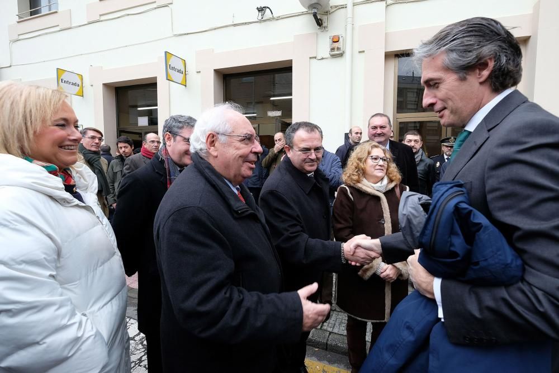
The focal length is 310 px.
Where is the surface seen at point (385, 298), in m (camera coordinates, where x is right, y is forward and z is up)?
(0.84, 2.42, -0.88)

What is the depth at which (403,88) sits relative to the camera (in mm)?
5945

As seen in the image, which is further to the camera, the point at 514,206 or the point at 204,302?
the point at 204,302

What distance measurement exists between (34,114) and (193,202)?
0.77 m

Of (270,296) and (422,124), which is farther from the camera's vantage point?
(422,124)

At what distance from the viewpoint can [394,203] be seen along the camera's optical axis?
2561 mm

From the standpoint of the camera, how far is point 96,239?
1.42 metres

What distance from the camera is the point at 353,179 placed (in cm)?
262

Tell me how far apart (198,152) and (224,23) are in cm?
618

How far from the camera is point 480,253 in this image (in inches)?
37.9

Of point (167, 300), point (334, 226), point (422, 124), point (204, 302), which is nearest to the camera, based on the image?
point (204, 302)

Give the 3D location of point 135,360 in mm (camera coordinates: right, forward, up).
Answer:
(-1315, 2818, -1593)

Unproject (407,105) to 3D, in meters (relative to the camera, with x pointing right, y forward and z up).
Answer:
(2.49, 5.99, 1.56)

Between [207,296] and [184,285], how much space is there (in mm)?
102

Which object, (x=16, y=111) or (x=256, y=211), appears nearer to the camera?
(x=16, y=111)

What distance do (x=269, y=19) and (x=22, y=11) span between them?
7.86 metres

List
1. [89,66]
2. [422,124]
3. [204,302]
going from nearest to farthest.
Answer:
[204,302] → [422,124] → [89,66]

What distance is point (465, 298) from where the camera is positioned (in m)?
1.03

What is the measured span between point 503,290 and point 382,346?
21.2 inches

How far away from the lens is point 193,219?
1.25 metres

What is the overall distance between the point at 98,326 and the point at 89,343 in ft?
0.50

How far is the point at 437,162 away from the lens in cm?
552

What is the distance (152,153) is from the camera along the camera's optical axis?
4727 millimetres
